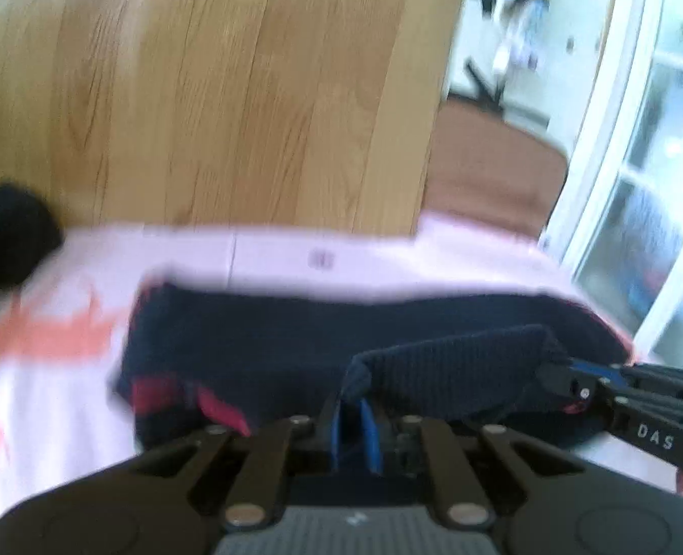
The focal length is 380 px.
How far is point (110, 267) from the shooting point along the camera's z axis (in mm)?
348

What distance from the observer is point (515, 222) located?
25.67 inches

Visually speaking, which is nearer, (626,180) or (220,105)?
(220,105)

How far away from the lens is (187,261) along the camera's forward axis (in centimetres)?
39.3

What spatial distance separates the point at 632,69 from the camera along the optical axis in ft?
1.622

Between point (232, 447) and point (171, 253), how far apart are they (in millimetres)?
374

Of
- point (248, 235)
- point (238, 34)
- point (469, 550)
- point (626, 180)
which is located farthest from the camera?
point (626, 180)

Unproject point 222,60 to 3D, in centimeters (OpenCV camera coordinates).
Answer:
(-14.8, -27.2, 39.8)

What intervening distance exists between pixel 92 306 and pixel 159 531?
0.992 feet

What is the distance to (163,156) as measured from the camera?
432 mm

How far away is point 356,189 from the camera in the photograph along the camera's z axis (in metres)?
0.532

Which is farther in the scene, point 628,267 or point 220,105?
point 628,267

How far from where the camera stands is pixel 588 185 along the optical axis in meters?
0.631

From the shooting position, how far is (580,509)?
4.8 cm

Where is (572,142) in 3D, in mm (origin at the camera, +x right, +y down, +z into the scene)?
(452, -281, 616)

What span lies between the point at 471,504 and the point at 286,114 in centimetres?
48.3

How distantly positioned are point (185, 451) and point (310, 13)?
1.632ft

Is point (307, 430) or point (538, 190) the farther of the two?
point (538, 190)

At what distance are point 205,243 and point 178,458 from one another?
1.319 feet

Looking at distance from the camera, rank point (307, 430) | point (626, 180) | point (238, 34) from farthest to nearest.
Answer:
point (626, 180)
point (238, 34)
point (307, 430)

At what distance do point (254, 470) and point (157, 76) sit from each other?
475mm

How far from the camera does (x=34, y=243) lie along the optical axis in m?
0.302

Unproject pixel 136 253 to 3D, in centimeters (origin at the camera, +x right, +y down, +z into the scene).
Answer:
(-23.4, -3.2, 38.8)
